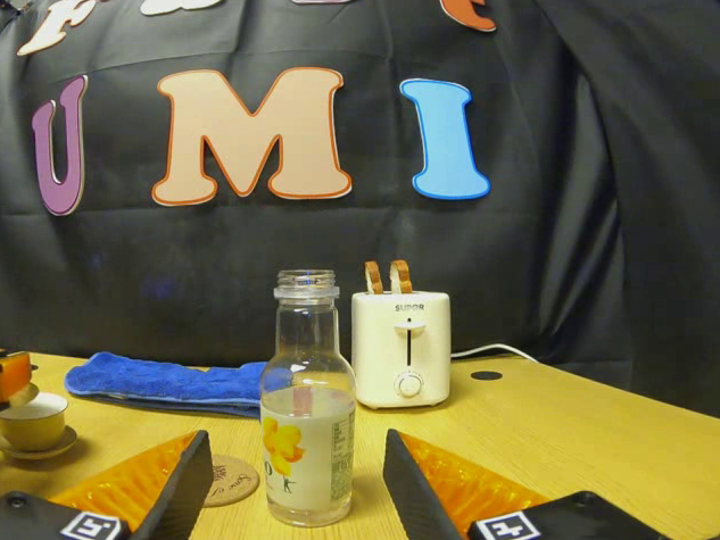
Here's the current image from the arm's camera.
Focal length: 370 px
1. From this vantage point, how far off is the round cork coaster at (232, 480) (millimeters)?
272
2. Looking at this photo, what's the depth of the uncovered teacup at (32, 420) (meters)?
0.206
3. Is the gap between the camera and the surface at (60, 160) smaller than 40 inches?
Yep.
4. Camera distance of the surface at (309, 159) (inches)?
26.6
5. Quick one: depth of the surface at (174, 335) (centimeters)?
65.5
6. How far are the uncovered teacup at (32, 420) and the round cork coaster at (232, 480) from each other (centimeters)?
20.9
